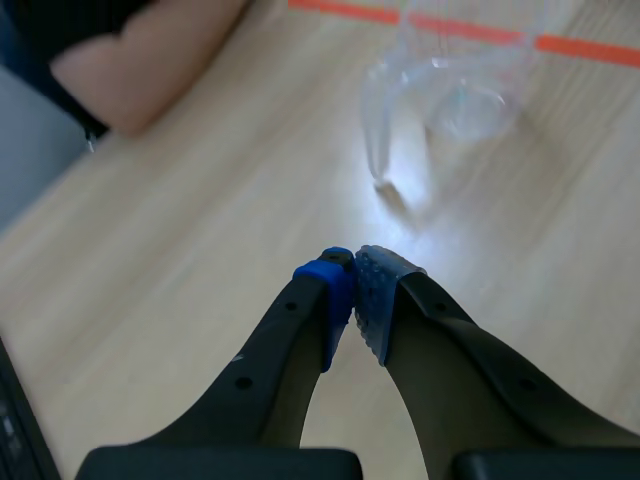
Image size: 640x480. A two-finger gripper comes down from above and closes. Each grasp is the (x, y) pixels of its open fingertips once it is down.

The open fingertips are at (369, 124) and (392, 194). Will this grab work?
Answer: Yes

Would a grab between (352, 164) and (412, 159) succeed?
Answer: Yes

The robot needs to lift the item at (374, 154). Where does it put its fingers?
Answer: [[359, 162], [407, 153]]

